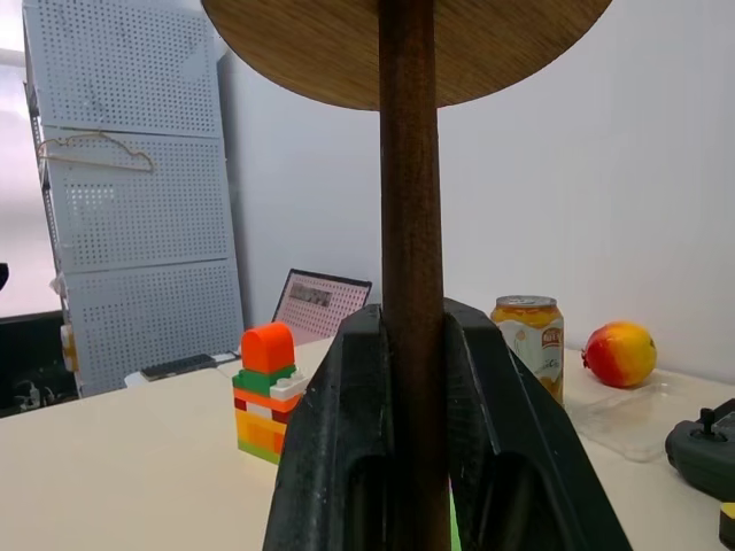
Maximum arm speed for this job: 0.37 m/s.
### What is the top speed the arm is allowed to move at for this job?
The arm may move at up to 0.37 m/s.

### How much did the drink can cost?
Can't tell from the photo.

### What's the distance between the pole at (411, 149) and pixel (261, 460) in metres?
0.348 m

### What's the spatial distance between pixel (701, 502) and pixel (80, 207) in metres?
1.283 m

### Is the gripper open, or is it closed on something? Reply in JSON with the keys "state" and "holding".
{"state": "closed", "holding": "wooden rod"}

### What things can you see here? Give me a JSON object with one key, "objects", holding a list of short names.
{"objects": ["gripper fingers", "wooden rod", "round wooden disc", "stack of toy bricks", "drink can", "red and yellow fruit", "clear plastic tray", "dark controller with a stick", "pink perforated panel", "grey pegboard panels", "clothes hanger", "table"]}

